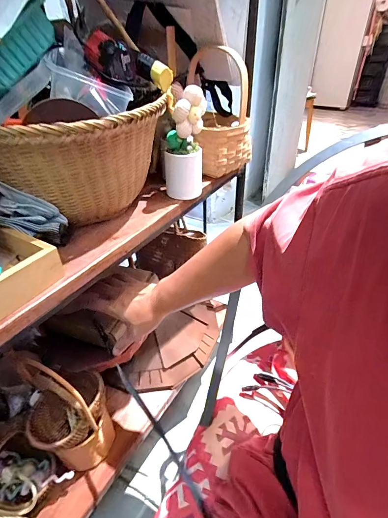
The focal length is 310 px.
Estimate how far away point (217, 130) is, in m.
0.558
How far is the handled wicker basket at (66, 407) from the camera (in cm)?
59.8
